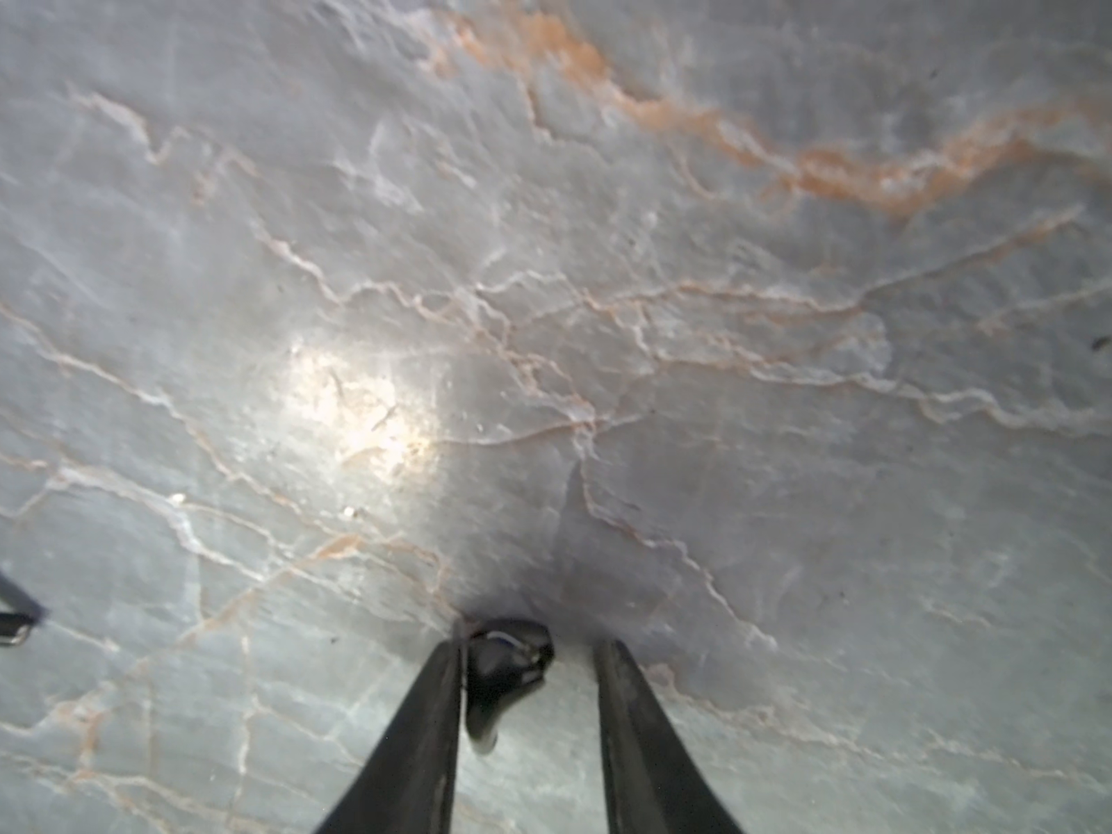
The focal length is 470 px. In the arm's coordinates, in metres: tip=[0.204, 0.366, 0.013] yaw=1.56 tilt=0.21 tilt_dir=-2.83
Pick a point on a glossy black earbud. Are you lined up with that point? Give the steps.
Glossy black earbud: pixel (504, 663)
Spot straight below the gripper: (522, 668)
Gap right in the image ≈ -0.004 m
Gap up in the image ≈ 0.002 m
Image right, in the arm's axes = (cos(yaw), sin(yaw)) = (cos(1.56), sin(1.56)) = (0.011, 1.000)
Image up, in the arm's axes = (-sin(yaw), cos(yaw)) = (-1.000, 0.011)
Move = gap right × image right + gap up × image up = -0.004 × (0.011, 1.000) + 0.002 × (-1.000, 0.011) = (-0.002, -0.004) m
Target = tip + move = (0.204, 0.366) + (-0.002, -0.004) = (0.202, 0.362) m
Distance to move = √((-0.002)² + (-0.004)²) = 0.004 m
Lined up (within 0.02 m)? 0.004 < 0.02, so yes
